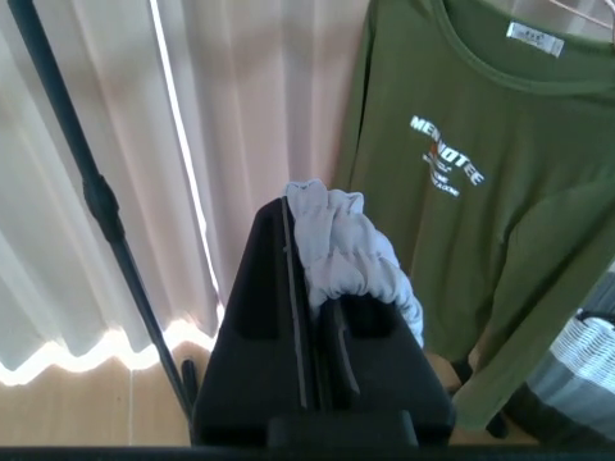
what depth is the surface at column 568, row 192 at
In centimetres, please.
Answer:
around 46.8 cm
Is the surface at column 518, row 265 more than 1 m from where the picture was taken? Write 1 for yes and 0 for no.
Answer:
0
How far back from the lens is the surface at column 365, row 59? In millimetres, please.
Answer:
around 637 mm
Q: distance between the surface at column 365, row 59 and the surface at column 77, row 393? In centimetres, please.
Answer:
around 108.7 cm
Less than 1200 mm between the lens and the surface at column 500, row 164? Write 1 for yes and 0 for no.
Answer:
1
